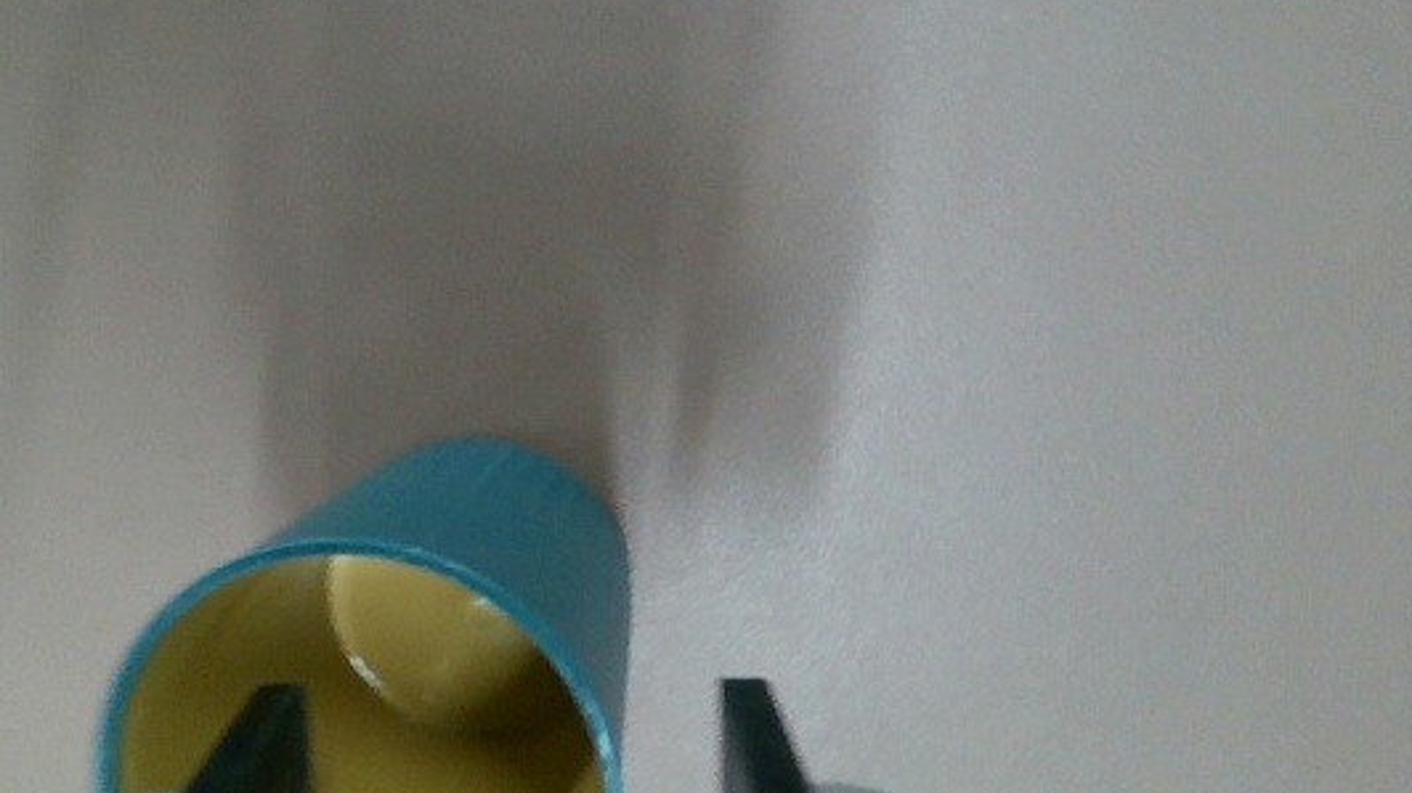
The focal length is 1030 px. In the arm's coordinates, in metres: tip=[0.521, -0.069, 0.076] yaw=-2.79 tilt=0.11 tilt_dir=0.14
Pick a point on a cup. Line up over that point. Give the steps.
Cup: pixel (447, 611)
Where the gripper would land: (565, 575)
Gap right in the image: about -0.026 m
Gap up in the image: about -0.007 m
Image right, in the arm's axes = (cos(yaw), sin(yaw)) = (cos(-2.79), sin(-2.79)) = (-0.939, -0.344)
Image up, in the arm's axes = (-sin(yaw), cos(yaw)) = (0.344, -0.939)
Move = gap right * image right + gap up * image up = -0.026 * (-0.939, -0.344) + (-0.007) * (0.344, -0.939) = (0.022, 0.016) m
New position = tip + move = (0.521, -0.069) + (0.022, 0.016) = (0.543, -0.053) m
Length of the move = sqrt(0.022^2 + 0.016^2) = 0.027 m
Lined up before the move (within 0.02 m)? 0.027 >= 0.02, so no
